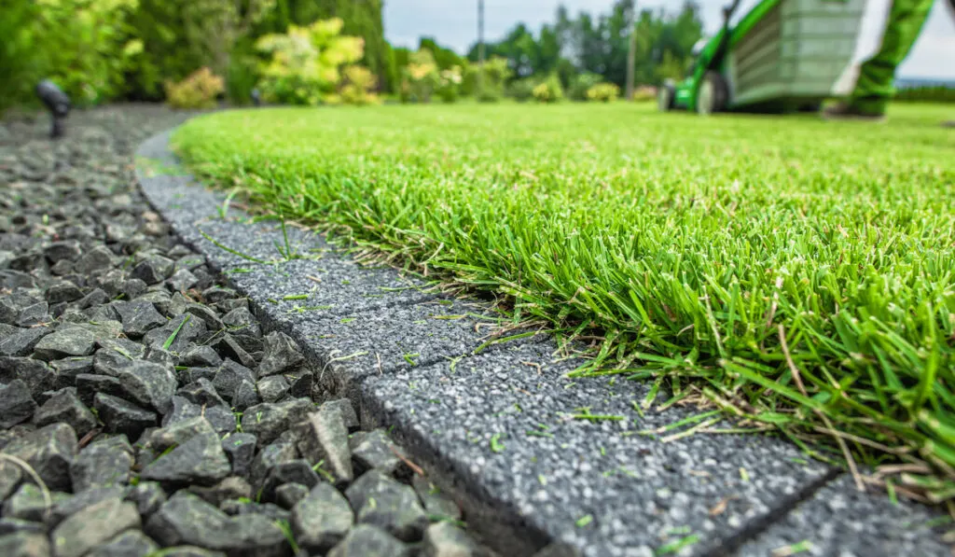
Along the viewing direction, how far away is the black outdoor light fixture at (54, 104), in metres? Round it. approximately 1.9 m
